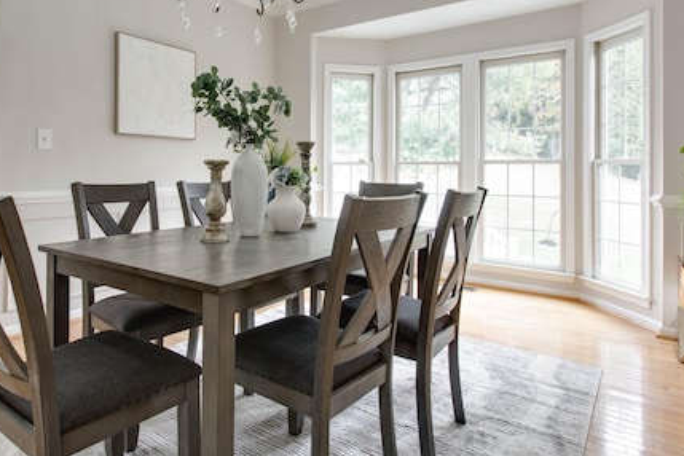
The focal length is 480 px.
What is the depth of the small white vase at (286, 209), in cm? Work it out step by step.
Opposite edges: (285, 185), (285, 233)
Physical size ~ 20.8 cm
Size in pixels = 233 - 185 = 48 px
Distance = focal length * physical size / size in pixels = 480 * 20.8 / 48 = 208.0 cm
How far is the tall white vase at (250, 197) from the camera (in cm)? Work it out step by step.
Opposite edges: (250, 147), (250, 236)
Physical size ~ 36.5 cm
Size in pixels = 236 - 147 = 89 px
Distance = focal length * physical size / size in pixels = 480 * 36.5 / 89 = 196.9 cm
